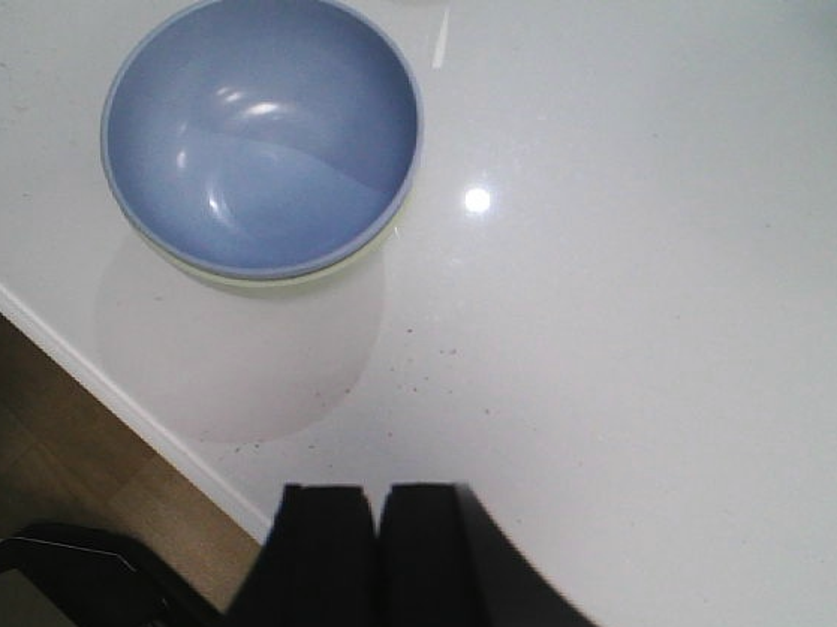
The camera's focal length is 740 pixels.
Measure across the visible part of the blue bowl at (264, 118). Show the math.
Real span ≈ 13.2 cm
Edge pixels: (102, 141), (419, 141)
Apparent span = 419 − 102 = 317 px
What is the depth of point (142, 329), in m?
0.353
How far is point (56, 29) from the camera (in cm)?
41.3
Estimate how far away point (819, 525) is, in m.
0.329
